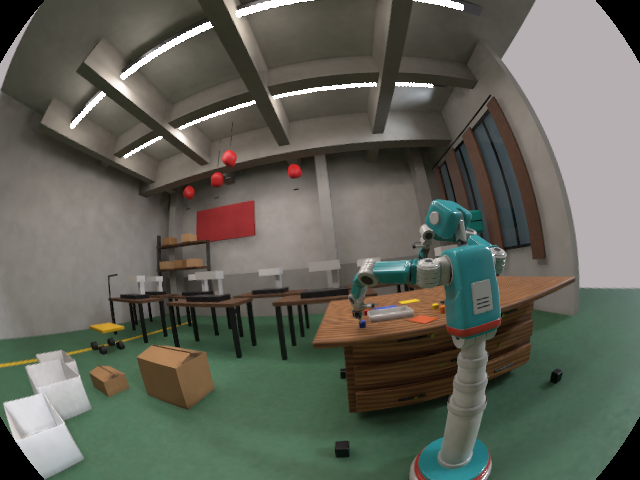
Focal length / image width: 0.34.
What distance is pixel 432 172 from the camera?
5.592 m

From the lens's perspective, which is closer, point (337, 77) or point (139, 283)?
point (337, 77)

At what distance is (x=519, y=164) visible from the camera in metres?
2.182

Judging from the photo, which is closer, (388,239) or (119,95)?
(119,95)

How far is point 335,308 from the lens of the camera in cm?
163.4

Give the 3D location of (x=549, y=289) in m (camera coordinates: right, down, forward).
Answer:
(1.332, 0.287, 0.753)

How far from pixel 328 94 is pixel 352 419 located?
5.006 m

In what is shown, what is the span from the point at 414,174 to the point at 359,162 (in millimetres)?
1565

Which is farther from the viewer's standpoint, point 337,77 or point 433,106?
point 433,106

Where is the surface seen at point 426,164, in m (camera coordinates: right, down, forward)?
(3.099, -2.197, 5.639)

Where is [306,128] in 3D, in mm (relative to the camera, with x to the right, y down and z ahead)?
(-308, -2545, 4584)

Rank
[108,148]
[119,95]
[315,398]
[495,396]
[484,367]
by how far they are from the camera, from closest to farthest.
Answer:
[484,367] → [495,396] → [315,398] → [119,95] → [108,148]

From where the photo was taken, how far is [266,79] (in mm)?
2884

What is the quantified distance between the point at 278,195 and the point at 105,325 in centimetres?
517.7

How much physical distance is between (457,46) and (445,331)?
447.4cm

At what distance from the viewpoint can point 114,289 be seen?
150.96 inches

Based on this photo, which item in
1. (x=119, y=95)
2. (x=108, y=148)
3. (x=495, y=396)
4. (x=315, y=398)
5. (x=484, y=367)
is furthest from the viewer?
(x=108, y=148)

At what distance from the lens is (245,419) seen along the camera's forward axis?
1200 millimetres

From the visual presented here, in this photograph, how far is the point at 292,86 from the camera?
299.6 cm

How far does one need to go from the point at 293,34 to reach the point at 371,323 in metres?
3.833

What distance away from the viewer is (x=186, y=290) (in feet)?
19.286

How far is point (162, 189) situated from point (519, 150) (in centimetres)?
808.4

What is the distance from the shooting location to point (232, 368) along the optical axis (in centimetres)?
217.4
